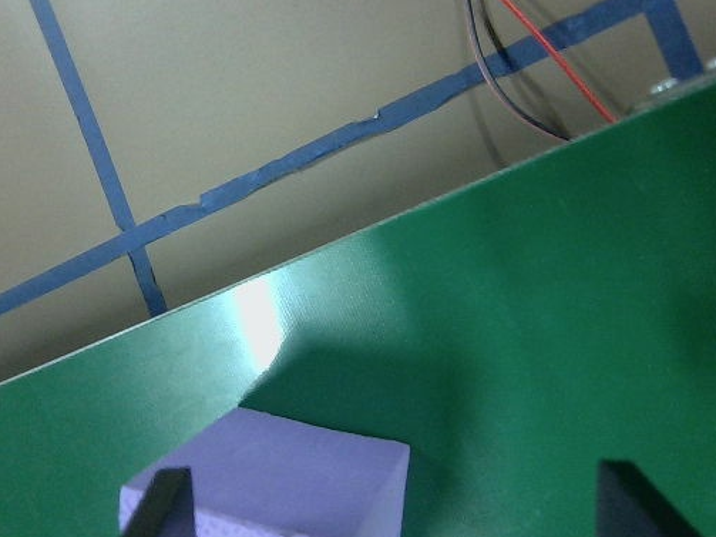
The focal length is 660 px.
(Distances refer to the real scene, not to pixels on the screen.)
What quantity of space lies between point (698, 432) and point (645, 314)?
33 millimetres

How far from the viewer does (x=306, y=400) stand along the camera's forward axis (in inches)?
8.23

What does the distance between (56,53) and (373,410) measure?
227mm

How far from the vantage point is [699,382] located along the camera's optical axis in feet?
0.567

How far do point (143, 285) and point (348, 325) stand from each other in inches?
5.53

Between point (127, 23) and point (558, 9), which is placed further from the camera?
point (127, 23)

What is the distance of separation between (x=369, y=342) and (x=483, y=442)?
0.043m

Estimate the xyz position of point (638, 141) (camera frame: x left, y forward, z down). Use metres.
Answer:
(-0.072, 0.168, -0.032)

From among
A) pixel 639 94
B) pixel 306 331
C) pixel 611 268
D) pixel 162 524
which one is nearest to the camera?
pixel 162 524

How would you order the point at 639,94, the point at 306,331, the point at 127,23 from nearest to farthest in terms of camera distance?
1. the point at 306,331
2. the point at 639,94
3. the point at 127,23

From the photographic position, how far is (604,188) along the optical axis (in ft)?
0.566

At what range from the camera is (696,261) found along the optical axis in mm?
169

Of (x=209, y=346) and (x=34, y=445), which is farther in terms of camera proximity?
(x=34, y=445)

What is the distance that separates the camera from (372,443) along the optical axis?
0.656 feet

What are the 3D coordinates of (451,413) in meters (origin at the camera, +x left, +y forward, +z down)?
(-0.027, 0.195, 0.042)

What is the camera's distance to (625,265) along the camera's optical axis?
17.4 centimetres

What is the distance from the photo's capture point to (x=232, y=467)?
0.184m

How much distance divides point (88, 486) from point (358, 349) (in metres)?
0.120

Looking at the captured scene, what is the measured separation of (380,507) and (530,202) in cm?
9.0

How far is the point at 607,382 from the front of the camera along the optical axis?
0.180m

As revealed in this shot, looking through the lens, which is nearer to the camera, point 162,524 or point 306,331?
point 162,524

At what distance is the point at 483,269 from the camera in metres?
0.186

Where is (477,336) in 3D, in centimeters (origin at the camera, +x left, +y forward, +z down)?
(-3.4, 18.9, 1.9)
